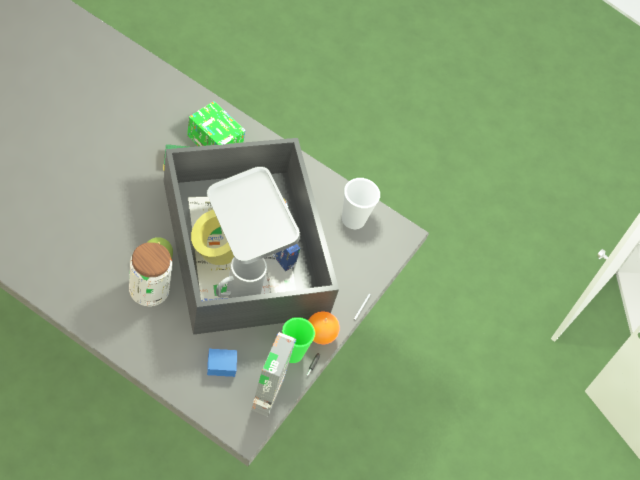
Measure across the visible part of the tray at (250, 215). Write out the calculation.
Real size ≈ 14.7 cm
Edges: (222, 228), (284, 201)
Size in the image = sqrt((284 - 222)^2 + (228 - 201)^2) = 68 px
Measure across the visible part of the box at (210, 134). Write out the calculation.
Real size ≈ 9.5 cm
Edges: (200, 145), (229, 116)
Size in the image = sqrt((229 - 200)^2 + (145 - 116)^2) = 41 px
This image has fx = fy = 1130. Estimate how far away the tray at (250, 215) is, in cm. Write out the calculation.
Distance from the camera = focal length * real size / size in the image = 1130 * 14.7 / 68 = 244.3 cm
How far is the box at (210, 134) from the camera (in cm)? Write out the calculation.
Distance from the camera = focal length * real size / size in the image = 1130 * 9.5 / 41 = 261.8 cm
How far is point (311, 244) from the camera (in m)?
2.494
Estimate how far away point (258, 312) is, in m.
2.361
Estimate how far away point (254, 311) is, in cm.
235.3
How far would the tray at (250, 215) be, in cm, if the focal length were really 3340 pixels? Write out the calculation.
Distance from the camera = focal length * real size / size in the image = 3340 * 14.7 / 68 = 722.0 cm
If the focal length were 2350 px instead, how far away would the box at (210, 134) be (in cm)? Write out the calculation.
Distance from the camera = focal length * real size / size in the image = 2350 * 9.5 / 41 = 544.5 cm
